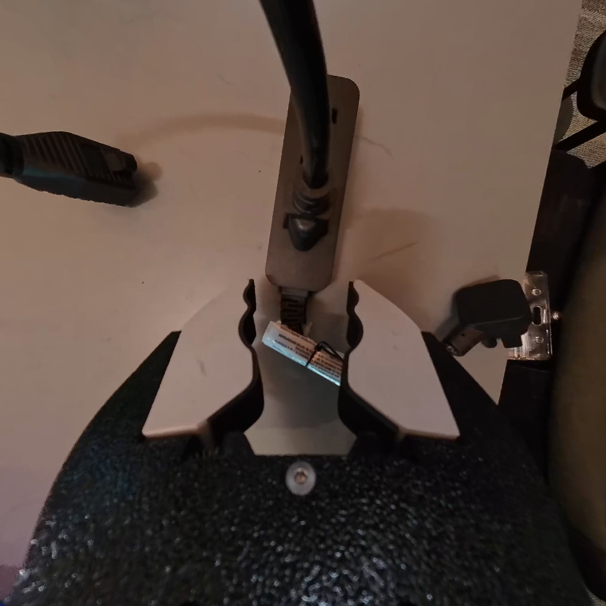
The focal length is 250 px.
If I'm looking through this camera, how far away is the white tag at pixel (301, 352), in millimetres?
153 millimetres.
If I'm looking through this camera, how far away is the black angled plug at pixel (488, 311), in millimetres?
147 millimetres.
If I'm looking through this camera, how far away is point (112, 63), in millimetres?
154 millimetres.
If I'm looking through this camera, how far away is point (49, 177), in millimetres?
117 millimetres.
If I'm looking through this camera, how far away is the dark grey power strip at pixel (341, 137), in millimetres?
141 millimetres.
